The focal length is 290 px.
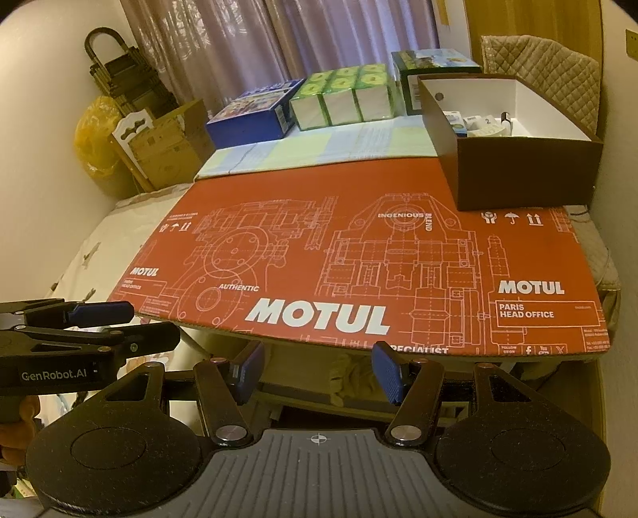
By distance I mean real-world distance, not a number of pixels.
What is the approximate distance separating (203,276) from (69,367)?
1.181 feet

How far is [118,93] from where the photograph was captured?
134.0 cm

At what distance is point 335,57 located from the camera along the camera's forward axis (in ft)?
4.555

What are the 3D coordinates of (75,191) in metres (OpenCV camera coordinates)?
(-1.447, -0.506, 1.294)

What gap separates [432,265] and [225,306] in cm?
27.5

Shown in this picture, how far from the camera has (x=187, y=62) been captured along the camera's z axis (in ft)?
4.916

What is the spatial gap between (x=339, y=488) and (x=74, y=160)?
2.012m

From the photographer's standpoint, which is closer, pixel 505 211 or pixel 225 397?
pixel 225 397

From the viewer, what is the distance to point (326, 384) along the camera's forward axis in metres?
0.680

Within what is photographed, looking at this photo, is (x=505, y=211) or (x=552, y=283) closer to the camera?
(x=552, y=283)

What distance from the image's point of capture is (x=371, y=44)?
1.254 m

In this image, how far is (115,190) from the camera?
151.8 centimetres

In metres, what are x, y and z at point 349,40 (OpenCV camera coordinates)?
(0.176, -1.304, 1.267)

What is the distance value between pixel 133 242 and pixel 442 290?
1319 millimetres

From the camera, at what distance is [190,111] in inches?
47.67

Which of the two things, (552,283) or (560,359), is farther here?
(552,283)

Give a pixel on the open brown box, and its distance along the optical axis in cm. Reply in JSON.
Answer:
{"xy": [518, 171], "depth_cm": 31.6}

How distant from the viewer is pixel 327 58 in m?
1.389
